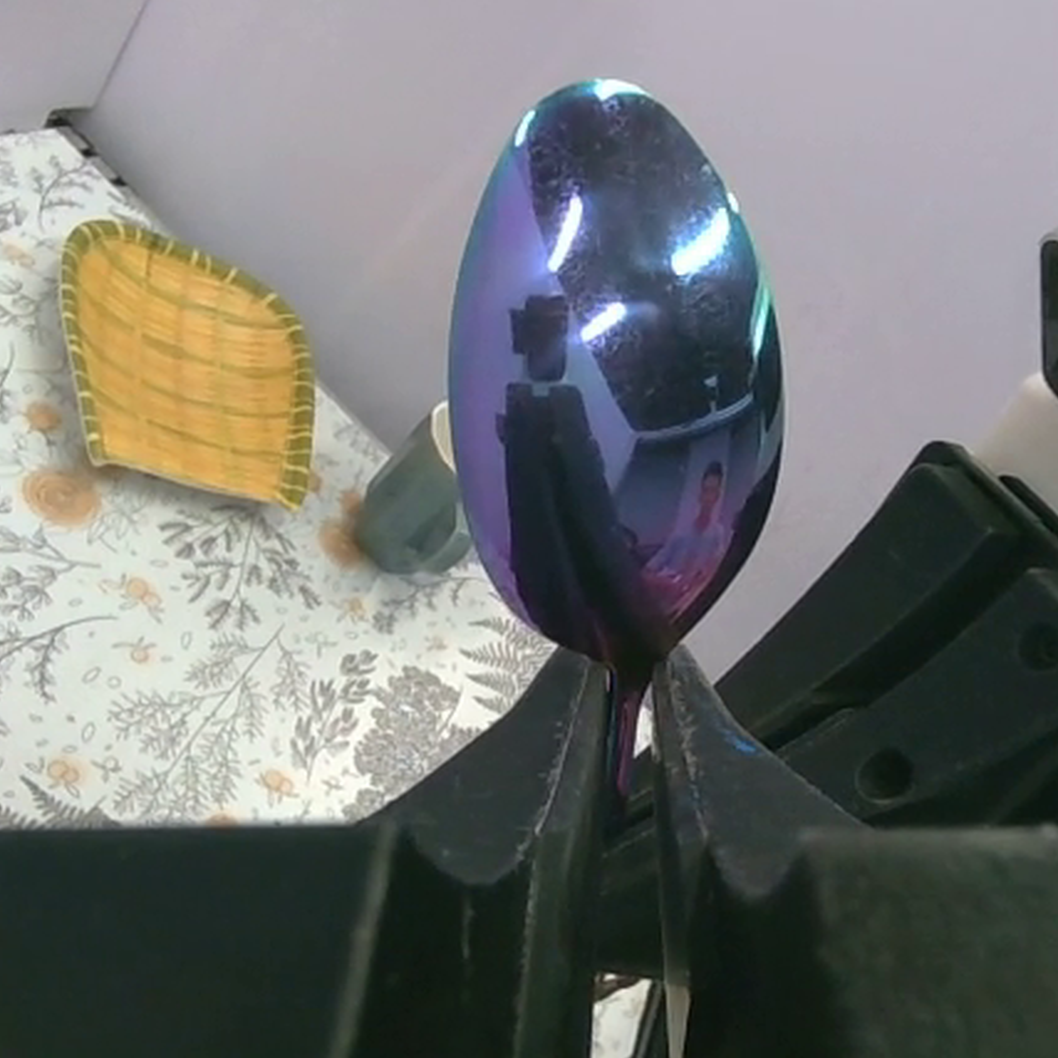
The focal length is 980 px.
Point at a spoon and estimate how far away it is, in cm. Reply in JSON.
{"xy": [615, 360], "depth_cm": 11.2}
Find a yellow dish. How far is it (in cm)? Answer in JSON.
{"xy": [192, 353], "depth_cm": 65.8}
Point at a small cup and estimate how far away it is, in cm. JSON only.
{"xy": [412, 531], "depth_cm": 64.8}
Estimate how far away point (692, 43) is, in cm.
63.1
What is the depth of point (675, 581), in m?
0.124
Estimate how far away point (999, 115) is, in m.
0.603
